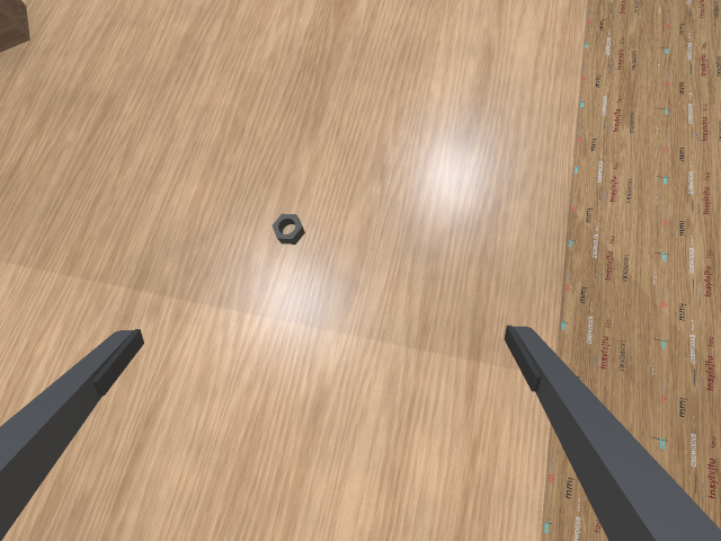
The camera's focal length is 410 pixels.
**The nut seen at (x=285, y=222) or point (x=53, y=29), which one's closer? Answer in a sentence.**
Depth-wise, of point (x=53, y=29) and the nut seen at (x=285, y=222), the nearer is the nut seen at (x=285, y=222).

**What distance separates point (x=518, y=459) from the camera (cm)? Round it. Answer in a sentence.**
Point (x=518, y=459) appears at a camera distance of 20 cm.

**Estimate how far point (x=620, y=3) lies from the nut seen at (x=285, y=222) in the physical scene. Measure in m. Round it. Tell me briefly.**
Straight-line distance, the nut seen at (x=285, y=222) to point (x=620, y=3): 1.39 m.

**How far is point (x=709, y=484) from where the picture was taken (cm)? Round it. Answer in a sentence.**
From the viewpoint of this photo, point (x=709, y=484) is 78 cm away.

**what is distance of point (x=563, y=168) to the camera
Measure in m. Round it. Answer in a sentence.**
The estimated depth of point (x=563, y=168) from the camera is 0.24 m.

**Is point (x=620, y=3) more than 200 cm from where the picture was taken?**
no

